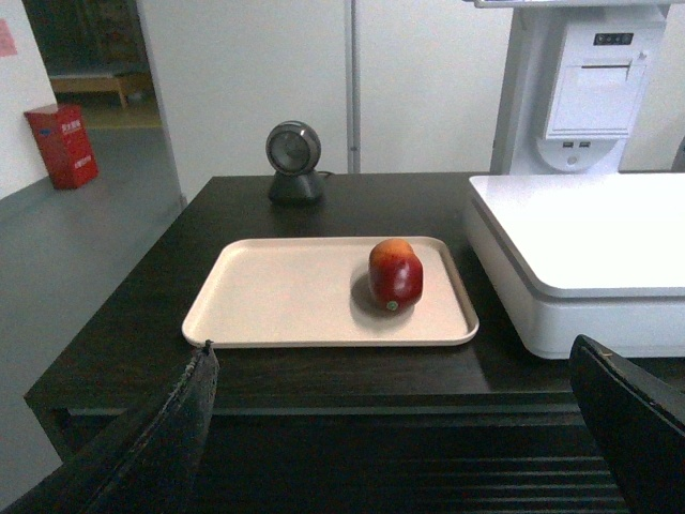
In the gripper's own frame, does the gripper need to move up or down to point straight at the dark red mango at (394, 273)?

down

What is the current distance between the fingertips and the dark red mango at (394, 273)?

34.2 cm

